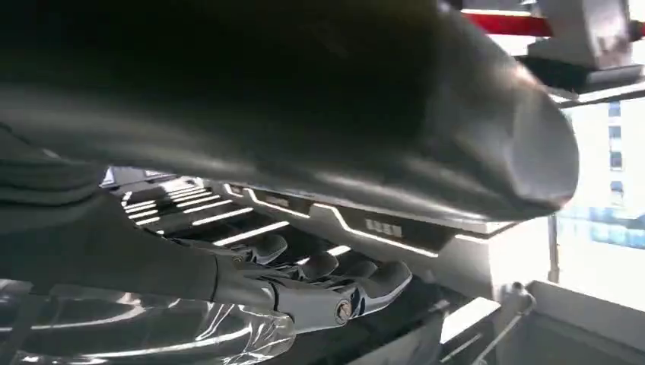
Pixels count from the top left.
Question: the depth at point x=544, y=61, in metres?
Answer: Approximately 0.95 metres.

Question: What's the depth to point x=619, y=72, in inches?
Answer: That's 35 inches.

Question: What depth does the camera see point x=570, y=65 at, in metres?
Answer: I'd say 0.90 metres.

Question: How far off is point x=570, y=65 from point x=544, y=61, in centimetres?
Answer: I get 7 centimetres.

